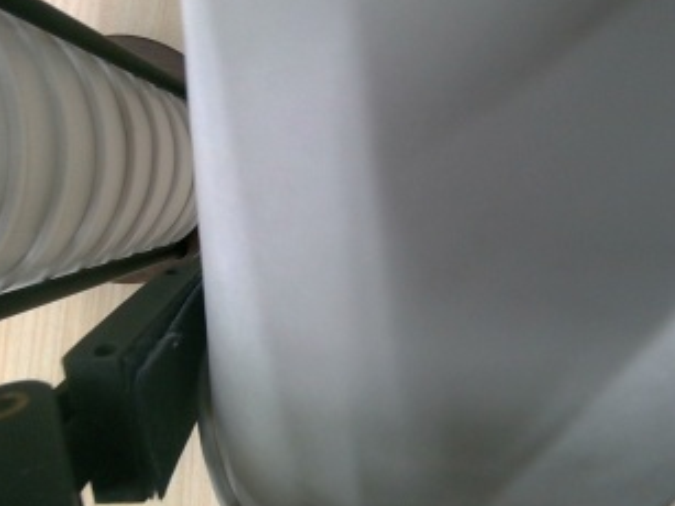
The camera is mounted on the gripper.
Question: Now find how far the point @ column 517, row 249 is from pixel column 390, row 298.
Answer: 0.015 m

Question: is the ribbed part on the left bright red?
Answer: No, it's whitish.

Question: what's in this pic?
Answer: A big, smooth grey object fills most of the view, with a ribbed off-white part and dark green-black pieces on the left over a light wood-look surface.

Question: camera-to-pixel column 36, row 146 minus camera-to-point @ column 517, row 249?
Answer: 0.069 m

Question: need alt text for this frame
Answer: Close-up of a smooth grey surface beside a ribbed whitish part and dark hardware.

